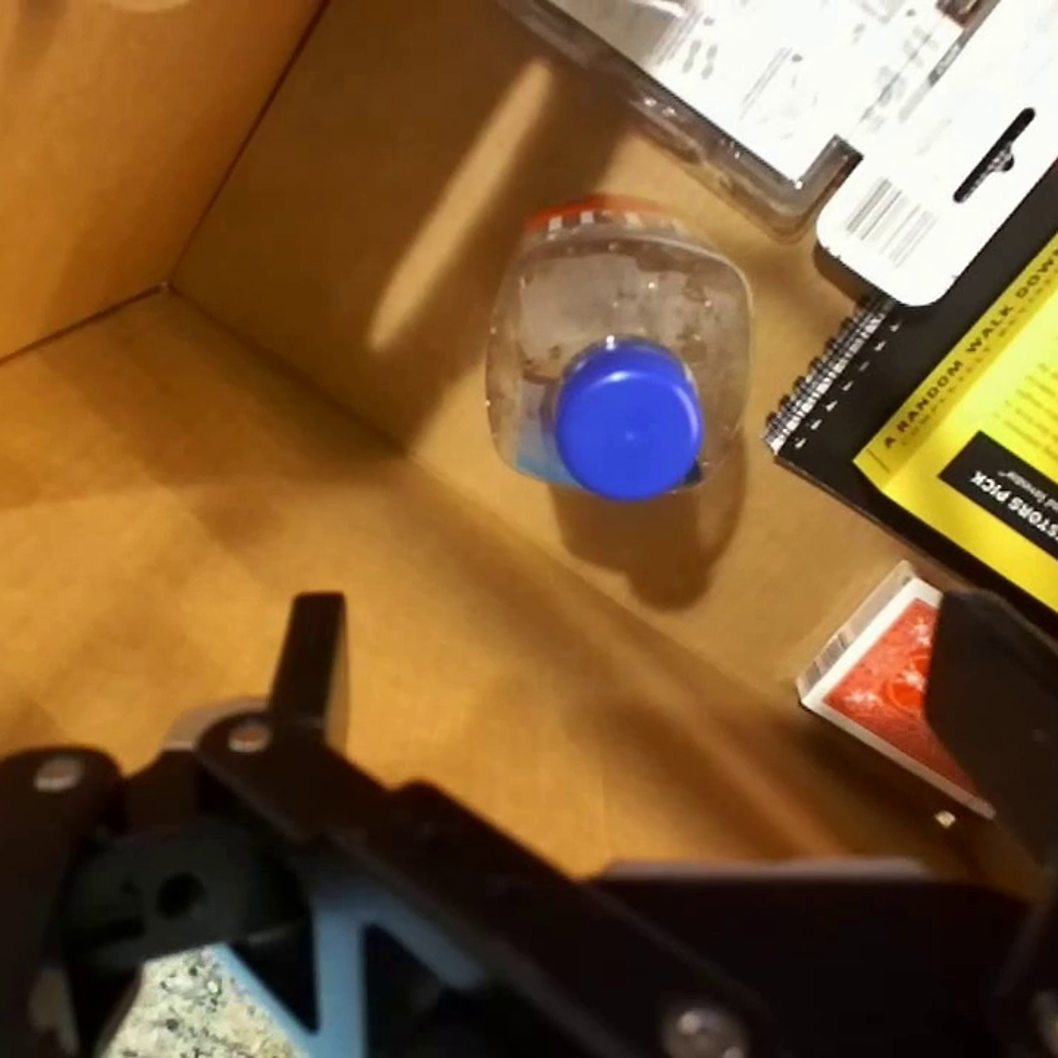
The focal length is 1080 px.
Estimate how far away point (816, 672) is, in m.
0.405
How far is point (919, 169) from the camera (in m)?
0.335
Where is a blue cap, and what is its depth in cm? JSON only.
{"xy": [631, 423], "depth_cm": 21.9}
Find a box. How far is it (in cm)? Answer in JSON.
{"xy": [56, 401], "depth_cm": 27.3}
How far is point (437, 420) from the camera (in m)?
0.395
